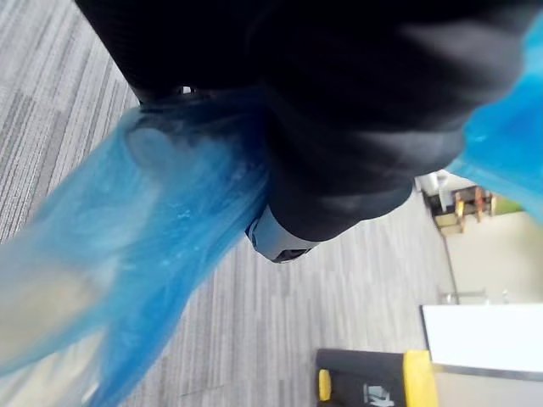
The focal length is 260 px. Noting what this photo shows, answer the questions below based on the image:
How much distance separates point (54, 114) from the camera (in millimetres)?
584

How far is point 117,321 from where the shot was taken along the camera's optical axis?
0.085 meters

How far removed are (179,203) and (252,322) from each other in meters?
0.945

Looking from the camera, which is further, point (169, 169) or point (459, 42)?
point (169, 169)

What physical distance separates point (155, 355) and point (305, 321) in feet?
3.995

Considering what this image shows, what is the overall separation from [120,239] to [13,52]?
0.777 m

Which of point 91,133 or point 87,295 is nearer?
point 87,295

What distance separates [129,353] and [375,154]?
10.5 cm

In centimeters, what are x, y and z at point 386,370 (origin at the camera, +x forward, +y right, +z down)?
(101.1, 42.4, 62.3)

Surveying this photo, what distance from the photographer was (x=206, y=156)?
0.091m

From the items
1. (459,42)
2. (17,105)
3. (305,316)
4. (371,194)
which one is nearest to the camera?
(459,42)

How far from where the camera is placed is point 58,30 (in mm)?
614

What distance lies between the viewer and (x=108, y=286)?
0.086 meters

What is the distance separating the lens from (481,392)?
3.465 feet

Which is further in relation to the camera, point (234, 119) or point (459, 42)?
point (234, 119)

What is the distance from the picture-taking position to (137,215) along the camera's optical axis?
0.088m

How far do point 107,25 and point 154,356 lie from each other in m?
0.112

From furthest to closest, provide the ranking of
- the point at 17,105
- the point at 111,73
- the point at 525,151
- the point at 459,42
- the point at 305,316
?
the point at 305,316
the point at 111,73
the point at 17,105
the point at 525,151
the point at 459,42

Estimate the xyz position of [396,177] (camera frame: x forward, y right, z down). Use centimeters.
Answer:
(6.8, 3.1, -0.9)

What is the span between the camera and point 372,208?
0.082 metres

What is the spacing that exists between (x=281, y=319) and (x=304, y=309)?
0.602 ft

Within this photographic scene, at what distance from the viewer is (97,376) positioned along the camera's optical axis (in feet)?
0.298

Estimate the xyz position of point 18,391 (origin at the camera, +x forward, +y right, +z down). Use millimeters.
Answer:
(88, -93, 64)
